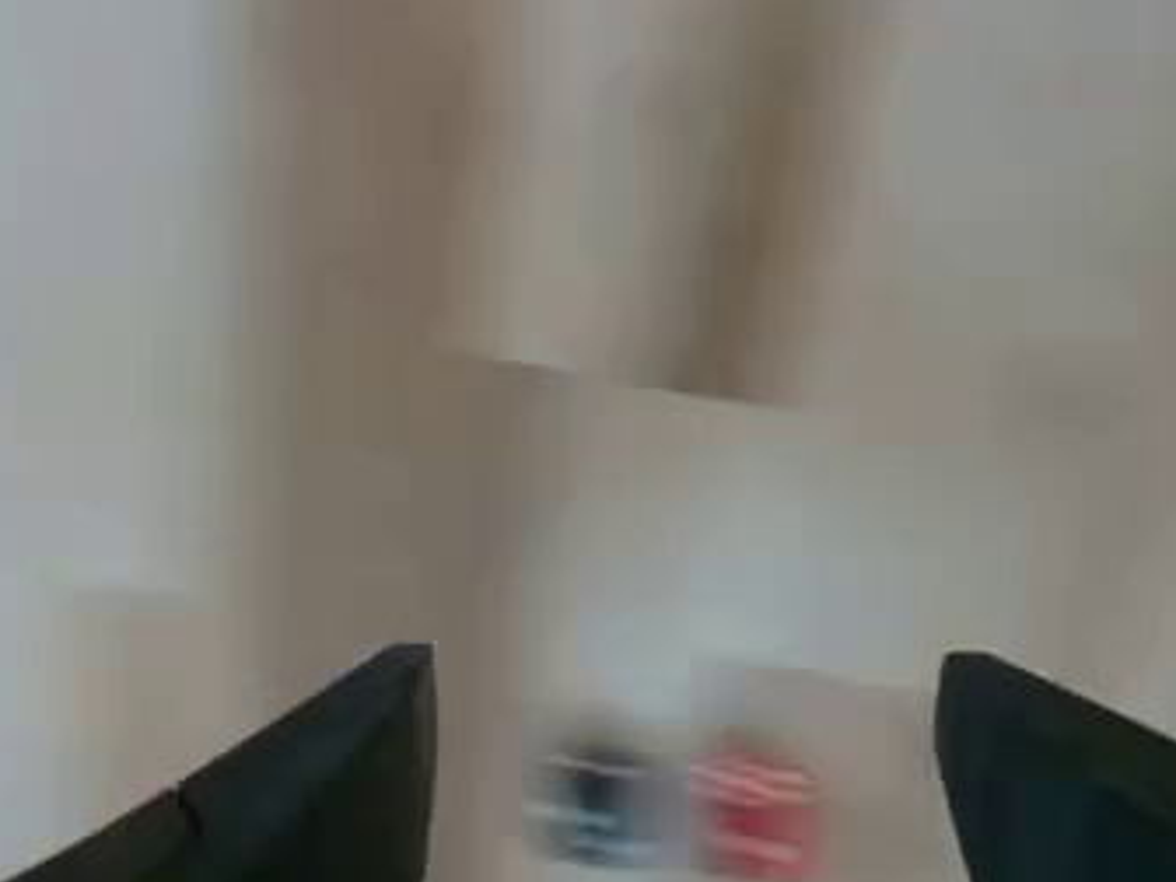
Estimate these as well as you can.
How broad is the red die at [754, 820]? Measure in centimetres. 1.9
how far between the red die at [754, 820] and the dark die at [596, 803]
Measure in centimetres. 2.6
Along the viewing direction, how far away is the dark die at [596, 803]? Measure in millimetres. 186
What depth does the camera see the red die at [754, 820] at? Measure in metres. 0.184
